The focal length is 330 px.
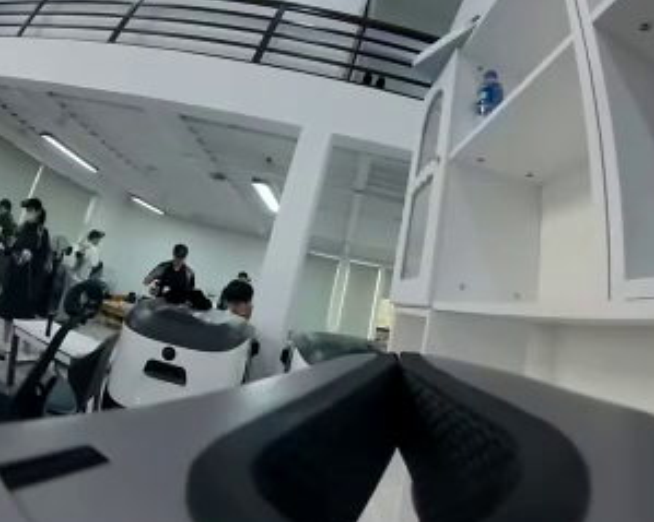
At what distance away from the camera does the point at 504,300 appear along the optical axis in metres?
0.607

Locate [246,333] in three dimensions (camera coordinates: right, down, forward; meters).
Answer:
(-0.369, 0.329, 1.544)

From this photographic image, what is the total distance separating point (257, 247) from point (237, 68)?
13.149 ft

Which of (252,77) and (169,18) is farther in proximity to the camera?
(169,18)

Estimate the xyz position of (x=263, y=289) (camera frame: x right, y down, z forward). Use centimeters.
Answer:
(-39.4, 17.9, 211.1)

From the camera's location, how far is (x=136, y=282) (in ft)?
20.712

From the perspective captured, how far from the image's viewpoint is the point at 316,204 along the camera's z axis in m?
2.304

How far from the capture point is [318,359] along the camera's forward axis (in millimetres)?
1371

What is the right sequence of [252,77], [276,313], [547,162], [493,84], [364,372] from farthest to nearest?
[252,77]
[276,313]
[493,84]
[547,162]
[364,372]

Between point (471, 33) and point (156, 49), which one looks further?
point (156, 49)

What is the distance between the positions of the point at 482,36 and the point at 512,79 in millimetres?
148

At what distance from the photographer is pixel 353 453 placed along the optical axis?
97mm

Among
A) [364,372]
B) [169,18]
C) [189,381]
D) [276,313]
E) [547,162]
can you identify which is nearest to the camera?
[364,372]

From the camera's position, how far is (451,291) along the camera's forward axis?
1.984 feet

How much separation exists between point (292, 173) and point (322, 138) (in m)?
0.333

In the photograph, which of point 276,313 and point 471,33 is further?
point 276,313

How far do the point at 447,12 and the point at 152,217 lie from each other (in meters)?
6.162

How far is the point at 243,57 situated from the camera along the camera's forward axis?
2566 mm

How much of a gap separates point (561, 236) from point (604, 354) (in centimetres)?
24.7

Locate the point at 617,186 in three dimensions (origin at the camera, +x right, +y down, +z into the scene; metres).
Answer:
(0.238, -0.053, 0.201)

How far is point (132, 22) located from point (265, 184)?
2.245m

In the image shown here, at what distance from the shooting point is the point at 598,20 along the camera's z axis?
213 mm

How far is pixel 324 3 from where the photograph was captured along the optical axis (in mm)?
2860
